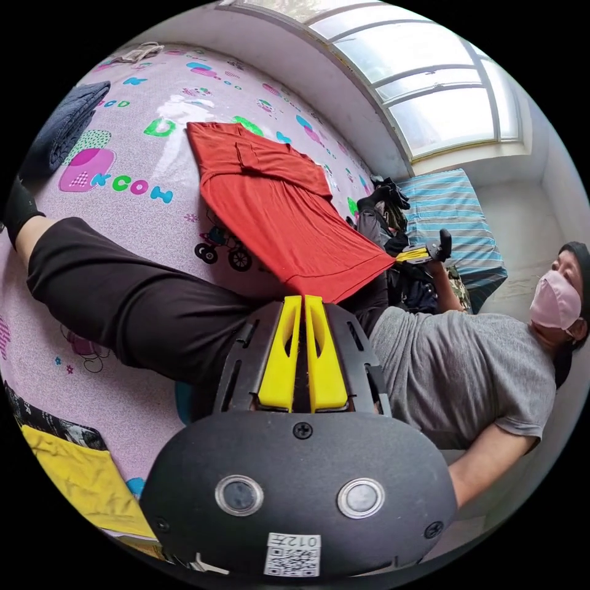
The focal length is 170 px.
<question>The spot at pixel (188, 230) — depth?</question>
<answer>0.285 metres.</answer>
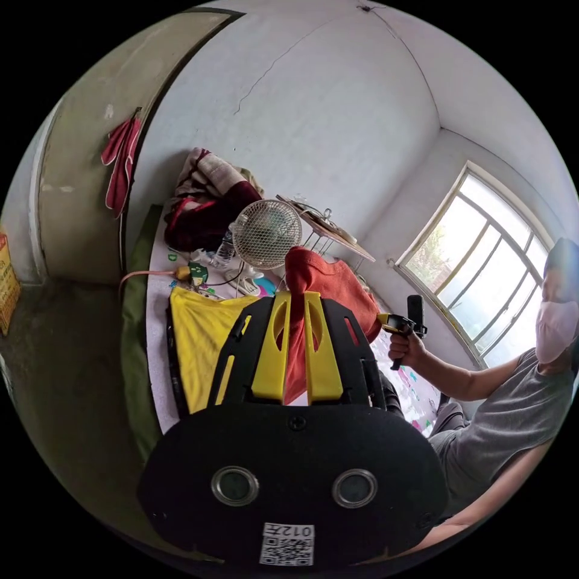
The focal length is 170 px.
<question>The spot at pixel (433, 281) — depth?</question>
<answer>1.655 metres.</answer>
